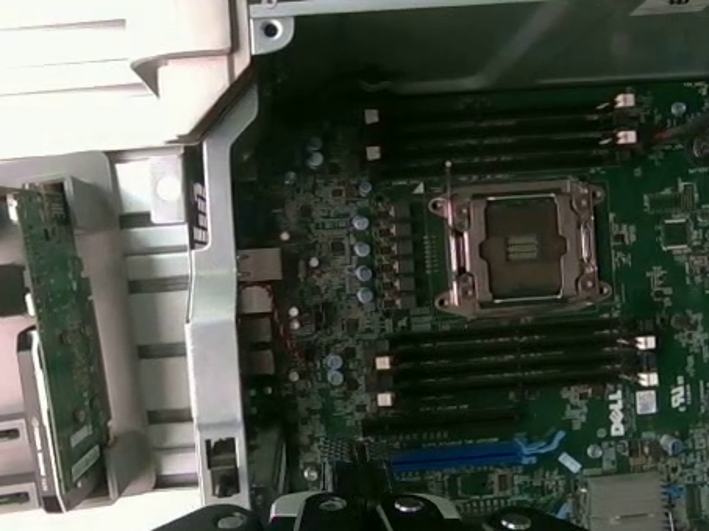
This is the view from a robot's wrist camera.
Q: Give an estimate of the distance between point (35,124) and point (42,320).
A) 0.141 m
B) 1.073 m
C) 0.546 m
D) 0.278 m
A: A)
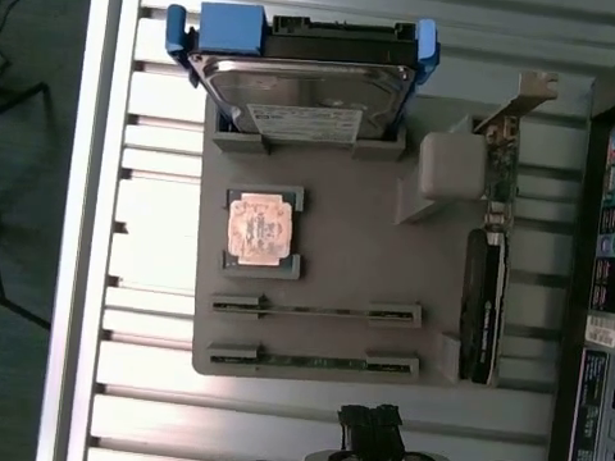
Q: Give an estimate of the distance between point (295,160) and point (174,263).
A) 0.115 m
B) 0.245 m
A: A)
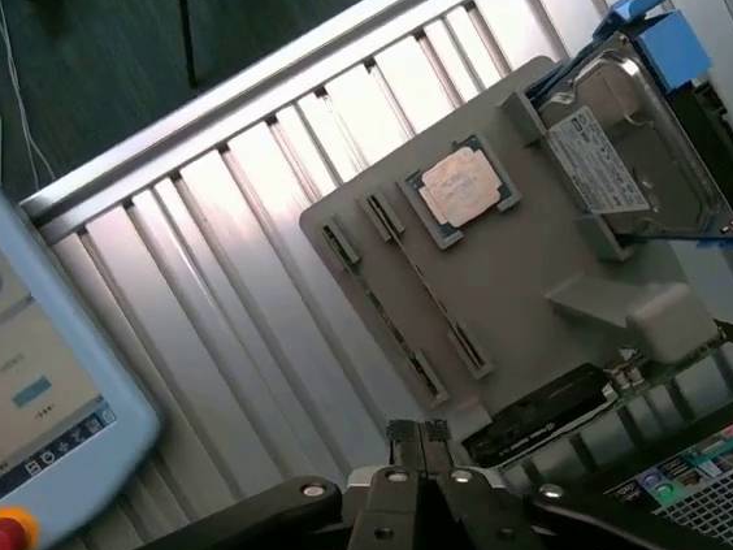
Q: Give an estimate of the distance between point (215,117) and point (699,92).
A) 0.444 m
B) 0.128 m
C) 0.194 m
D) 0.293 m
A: D)
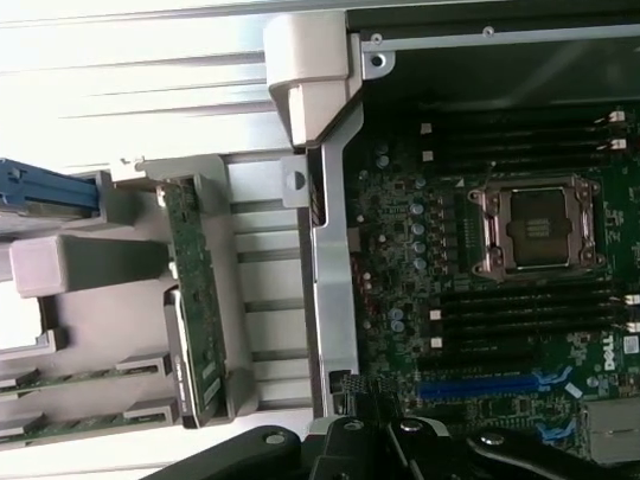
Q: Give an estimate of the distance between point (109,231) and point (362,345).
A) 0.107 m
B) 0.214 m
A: B)
